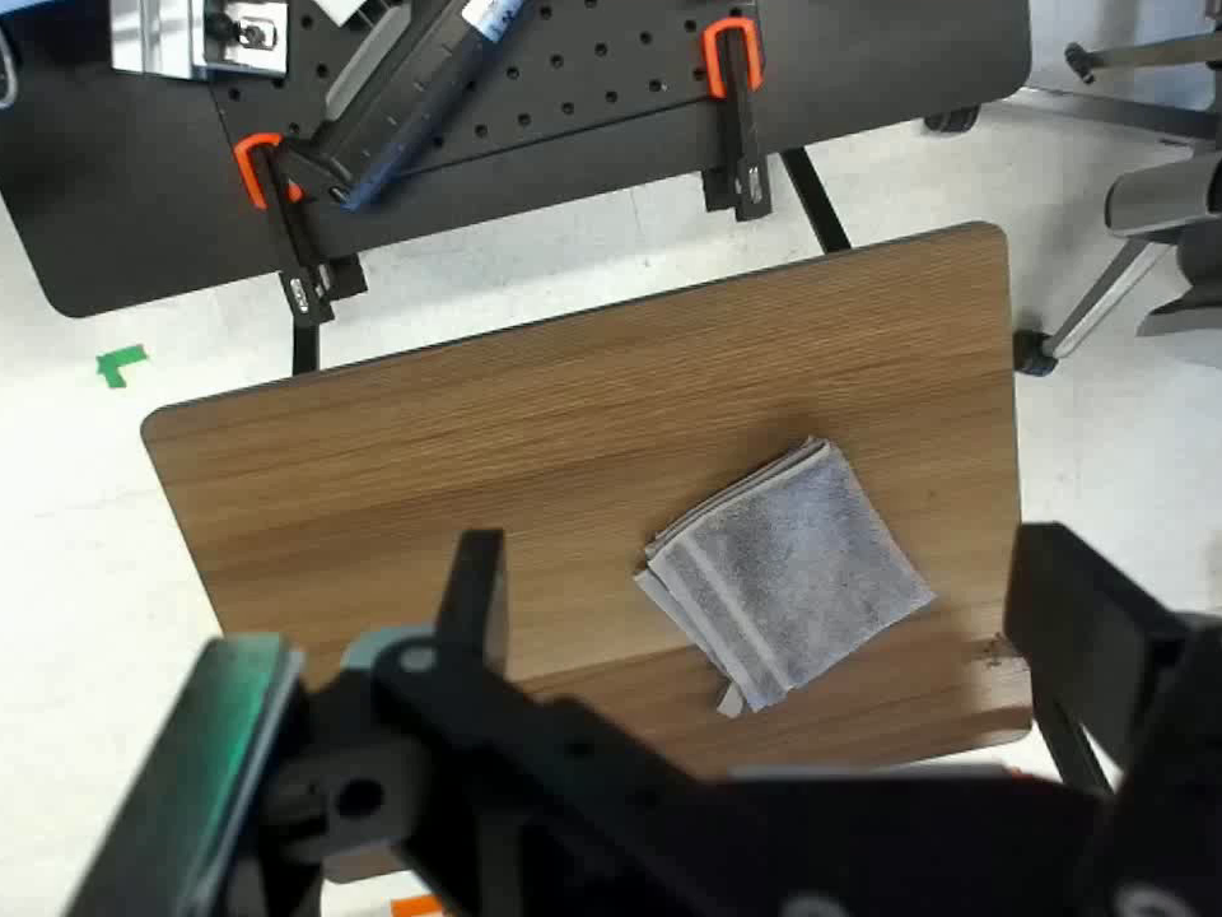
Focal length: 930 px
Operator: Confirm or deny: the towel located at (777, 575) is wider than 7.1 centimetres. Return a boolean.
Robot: True
